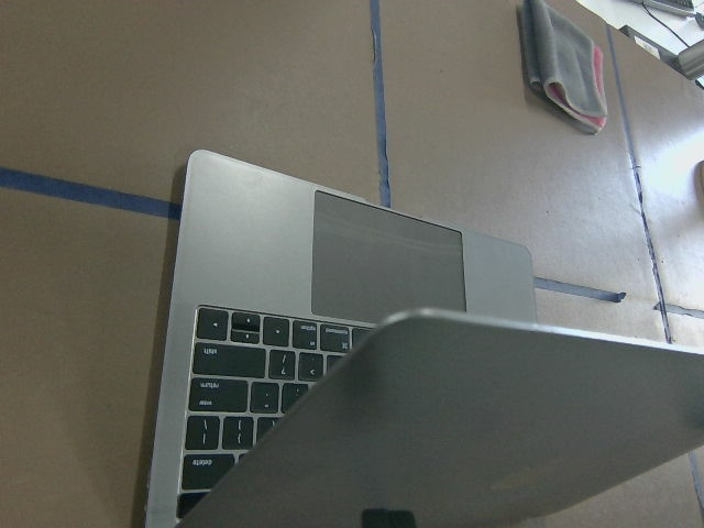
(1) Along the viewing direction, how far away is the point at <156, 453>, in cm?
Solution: Looks like 25 cm.
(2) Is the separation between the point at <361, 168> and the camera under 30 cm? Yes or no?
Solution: no
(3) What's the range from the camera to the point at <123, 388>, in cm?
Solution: The camera is 25 cm from the point at <123, 388>.
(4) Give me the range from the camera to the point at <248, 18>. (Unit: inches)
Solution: That's 14 in.
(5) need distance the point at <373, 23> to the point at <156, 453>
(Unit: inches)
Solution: It comes to 14 in.
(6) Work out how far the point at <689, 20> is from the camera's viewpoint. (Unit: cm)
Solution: The camera is 107 cm from the point at <689, 20>.
